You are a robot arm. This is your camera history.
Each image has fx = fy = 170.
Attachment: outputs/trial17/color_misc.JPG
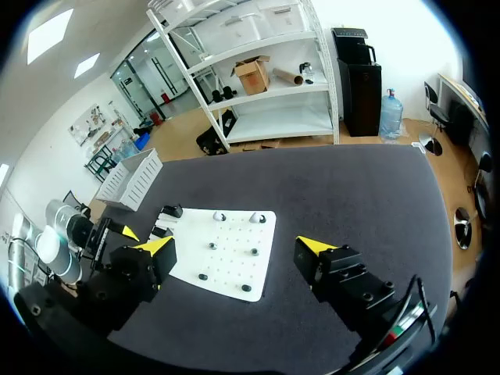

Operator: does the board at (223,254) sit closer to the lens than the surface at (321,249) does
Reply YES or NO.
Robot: NO
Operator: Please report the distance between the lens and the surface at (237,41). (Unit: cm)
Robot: Around 118.1 centimetres.
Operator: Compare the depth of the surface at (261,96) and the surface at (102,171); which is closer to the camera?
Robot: The closer one is the surface at (261,96).
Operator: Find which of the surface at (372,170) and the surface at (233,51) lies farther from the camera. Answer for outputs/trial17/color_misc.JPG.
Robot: I'd go with the surface at (233,51).
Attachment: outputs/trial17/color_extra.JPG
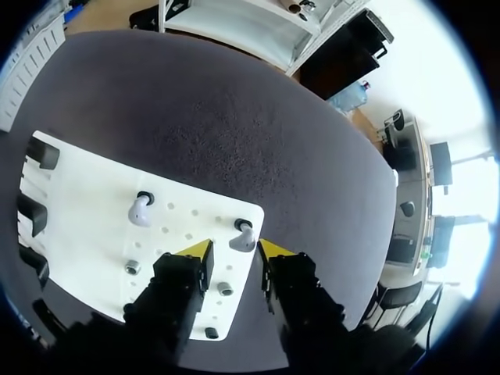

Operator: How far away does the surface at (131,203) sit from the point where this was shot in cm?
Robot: Maybe 11.0 centimetres.
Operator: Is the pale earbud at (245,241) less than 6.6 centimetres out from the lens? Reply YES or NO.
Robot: NO
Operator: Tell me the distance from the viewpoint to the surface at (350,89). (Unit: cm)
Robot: Somewhere near 101.7 centimetres.
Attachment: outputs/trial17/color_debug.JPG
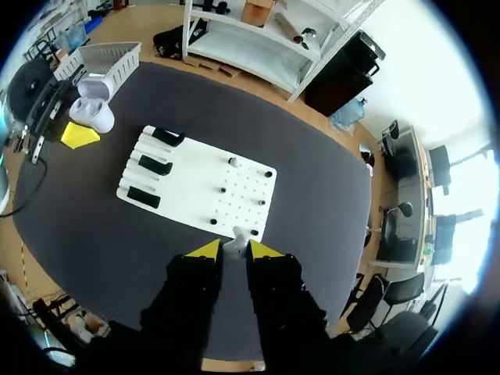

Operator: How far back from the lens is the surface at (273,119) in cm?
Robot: Its depth is about 38.3 centimetres.
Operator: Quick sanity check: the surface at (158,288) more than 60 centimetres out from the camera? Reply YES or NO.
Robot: NO
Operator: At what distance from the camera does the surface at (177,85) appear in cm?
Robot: It's roughly 33.8 centimetres from the lens.
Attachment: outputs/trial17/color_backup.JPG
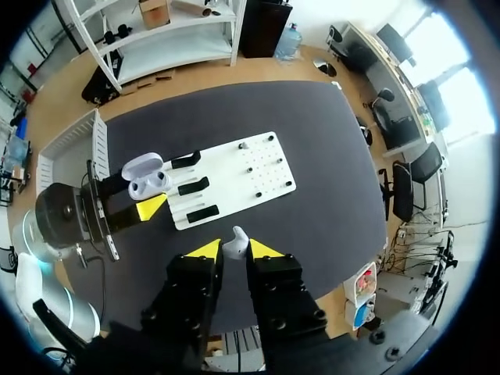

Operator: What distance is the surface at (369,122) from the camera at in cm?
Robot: The depth is 148.3 centimetres.
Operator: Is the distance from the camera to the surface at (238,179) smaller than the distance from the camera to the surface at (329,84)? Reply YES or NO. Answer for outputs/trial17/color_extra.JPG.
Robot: YES
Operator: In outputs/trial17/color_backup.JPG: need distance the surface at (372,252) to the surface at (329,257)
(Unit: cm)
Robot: Roughly 22.1 centimetres.
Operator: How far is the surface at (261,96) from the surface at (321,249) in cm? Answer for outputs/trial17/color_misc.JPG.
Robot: Close to 132.1 centimetres.
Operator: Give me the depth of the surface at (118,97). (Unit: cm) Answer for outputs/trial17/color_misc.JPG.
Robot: It's 296.5 centimetres away.
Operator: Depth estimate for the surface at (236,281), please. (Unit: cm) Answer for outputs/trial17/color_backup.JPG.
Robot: Approximately 34.1 centimetres.
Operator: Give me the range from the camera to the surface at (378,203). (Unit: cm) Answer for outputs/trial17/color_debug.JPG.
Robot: About 151.5 centimetres.
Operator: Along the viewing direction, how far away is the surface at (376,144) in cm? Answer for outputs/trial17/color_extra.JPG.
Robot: Close to 156.7 centimetres.
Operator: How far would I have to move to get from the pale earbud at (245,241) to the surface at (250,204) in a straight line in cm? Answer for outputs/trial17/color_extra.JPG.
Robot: Close to 4.2 centimetres.
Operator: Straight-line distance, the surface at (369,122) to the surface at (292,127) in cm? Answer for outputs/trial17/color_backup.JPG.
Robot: About 189.2 centimetres, straight-line.
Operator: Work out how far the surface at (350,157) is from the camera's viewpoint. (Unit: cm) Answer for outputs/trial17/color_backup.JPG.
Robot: 44.3 centimetres, roughly.
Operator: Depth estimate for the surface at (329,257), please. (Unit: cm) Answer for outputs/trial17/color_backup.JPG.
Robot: Approximately 38.1 centimetres.
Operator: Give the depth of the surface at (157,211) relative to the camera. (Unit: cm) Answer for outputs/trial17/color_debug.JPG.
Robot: The depth is 27.0 centimetres.
